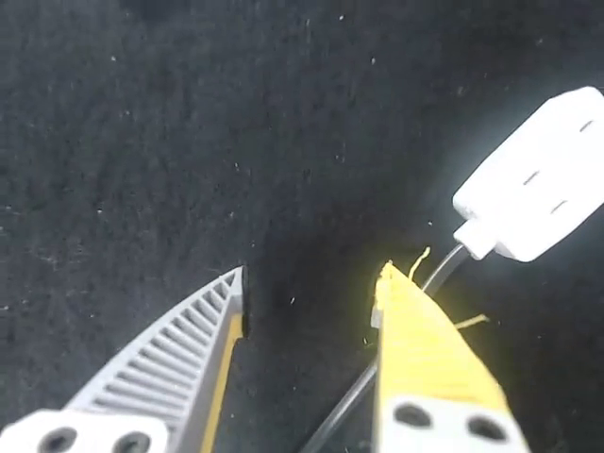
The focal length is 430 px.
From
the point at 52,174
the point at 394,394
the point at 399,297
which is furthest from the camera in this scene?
the point at 52,174

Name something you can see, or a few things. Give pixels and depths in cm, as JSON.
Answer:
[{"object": "block", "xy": [534, 180], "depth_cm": 12.5}]

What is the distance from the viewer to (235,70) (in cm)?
14.3

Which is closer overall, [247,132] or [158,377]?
[158,377]

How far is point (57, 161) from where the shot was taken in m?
0.141

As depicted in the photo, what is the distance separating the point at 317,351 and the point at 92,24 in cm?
13.1

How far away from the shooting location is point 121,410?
0.248ft

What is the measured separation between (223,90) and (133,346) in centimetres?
8.7

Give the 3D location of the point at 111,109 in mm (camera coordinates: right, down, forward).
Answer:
(-59, -36, 141)

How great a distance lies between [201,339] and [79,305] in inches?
2.65

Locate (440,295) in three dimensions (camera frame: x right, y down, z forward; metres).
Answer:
(0.050, 0.025, 0.145)

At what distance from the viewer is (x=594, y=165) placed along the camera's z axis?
12.3cm

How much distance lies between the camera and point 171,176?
0.465 feet

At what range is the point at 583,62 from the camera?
0.483ft

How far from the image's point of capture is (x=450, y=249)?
14.5 centimetres

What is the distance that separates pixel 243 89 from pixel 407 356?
0.320ft

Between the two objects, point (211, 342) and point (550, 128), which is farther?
point (550, 128)

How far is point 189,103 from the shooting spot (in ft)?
0.466
